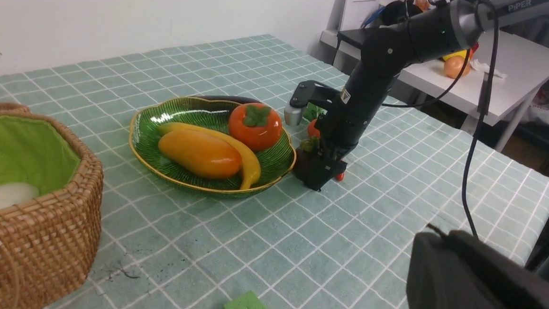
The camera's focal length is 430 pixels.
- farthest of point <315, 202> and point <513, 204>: point <513, 204>
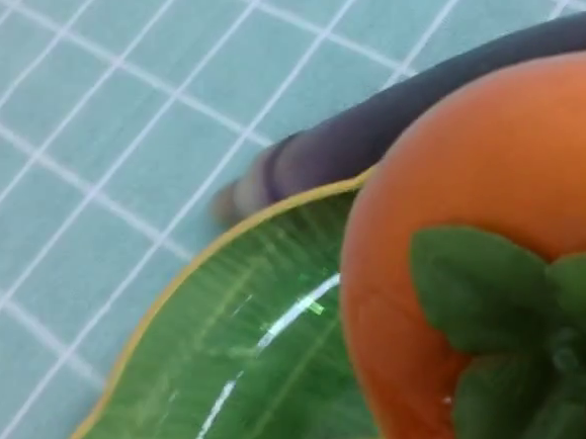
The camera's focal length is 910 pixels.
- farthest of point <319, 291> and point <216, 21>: point <216, 21>
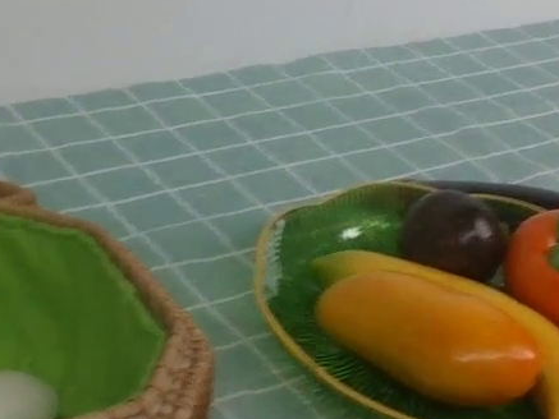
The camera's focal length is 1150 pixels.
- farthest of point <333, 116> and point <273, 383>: point <333, 116>
